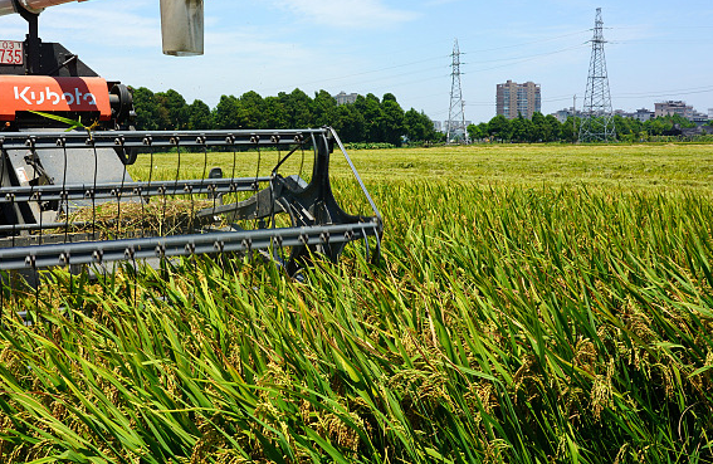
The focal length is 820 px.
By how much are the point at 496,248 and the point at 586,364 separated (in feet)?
7.01

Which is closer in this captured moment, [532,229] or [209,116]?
[532,229]

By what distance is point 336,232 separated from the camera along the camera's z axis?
399cm

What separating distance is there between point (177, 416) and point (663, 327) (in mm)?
1624

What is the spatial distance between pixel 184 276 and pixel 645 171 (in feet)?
57.4

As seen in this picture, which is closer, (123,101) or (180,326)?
(180,326)

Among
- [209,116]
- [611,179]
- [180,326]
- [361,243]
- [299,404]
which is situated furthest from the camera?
[209,116]

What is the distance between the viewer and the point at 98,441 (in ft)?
7.27

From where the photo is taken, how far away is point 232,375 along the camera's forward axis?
2378 millimetres

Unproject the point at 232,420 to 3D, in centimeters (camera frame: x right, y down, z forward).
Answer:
(-34, 52, 223)

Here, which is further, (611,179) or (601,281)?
(611,179)

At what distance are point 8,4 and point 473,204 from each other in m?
4.69

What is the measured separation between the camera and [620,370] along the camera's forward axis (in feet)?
8.58

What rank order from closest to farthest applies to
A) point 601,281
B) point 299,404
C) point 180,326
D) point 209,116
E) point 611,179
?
point 299,404 → point 180,326 → point 601,281 → point 611,179 → point 209,116

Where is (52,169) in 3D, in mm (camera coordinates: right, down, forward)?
(-2247, -463, 5801)

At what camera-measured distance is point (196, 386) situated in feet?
7.42

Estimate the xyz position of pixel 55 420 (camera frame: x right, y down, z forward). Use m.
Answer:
(-0.83, 0.53, 2.21)

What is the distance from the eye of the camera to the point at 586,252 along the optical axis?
4504 millimetres

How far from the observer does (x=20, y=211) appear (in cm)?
470

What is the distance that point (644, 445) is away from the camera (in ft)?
8.10

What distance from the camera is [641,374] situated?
2656 millimetres

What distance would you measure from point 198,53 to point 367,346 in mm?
4253

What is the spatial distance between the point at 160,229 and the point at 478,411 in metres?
2.29
